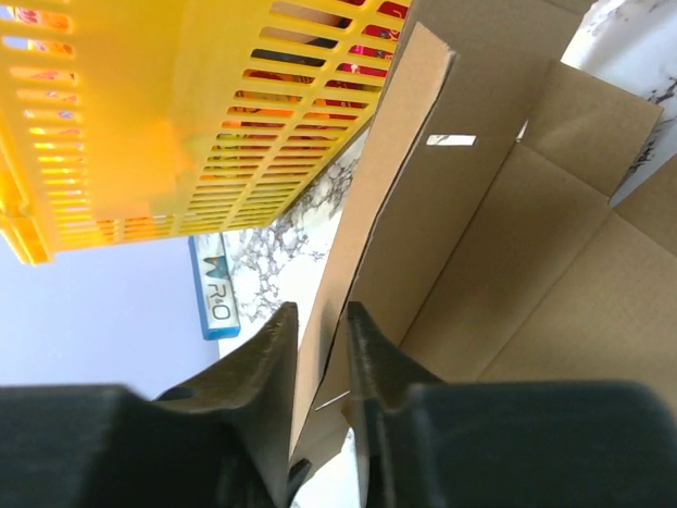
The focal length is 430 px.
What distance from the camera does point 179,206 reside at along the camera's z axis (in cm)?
36.4

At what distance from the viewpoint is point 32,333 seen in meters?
0.671

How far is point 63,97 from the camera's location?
0.681 ft

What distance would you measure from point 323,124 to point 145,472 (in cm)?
26.9

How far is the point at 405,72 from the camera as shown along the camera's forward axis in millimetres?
115

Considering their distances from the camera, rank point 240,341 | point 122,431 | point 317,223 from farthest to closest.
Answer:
point 240,341
point 317,223
point 122,431

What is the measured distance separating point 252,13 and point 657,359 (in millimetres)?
209

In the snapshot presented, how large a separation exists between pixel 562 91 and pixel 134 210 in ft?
1.041

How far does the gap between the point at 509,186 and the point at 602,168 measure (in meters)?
0.036

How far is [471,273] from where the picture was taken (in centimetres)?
20.6

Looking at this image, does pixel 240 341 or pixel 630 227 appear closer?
pixel 630 227

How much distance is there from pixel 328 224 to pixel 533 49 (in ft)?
0.820

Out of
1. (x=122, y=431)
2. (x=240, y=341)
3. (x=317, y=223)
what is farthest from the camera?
(x=240, y=341)

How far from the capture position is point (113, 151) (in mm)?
257

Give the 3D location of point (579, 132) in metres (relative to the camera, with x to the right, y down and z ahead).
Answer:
(0.093, -0.047, 0.163)

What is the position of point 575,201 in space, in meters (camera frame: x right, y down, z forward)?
(0.094, -0.021, 0.168)

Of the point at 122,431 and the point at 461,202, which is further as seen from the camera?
the point at 461,202

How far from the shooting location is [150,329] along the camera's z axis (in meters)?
0.753

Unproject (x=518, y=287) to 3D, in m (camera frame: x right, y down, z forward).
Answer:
(0.081, 0.015, 0.190)

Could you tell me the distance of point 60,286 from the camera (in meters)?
0.706

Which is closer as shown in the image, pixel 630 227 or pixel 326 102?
pixel 630 227

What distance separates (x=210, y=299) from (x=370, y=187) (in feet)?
1.842

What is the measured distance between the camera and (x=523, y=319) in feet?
0.626
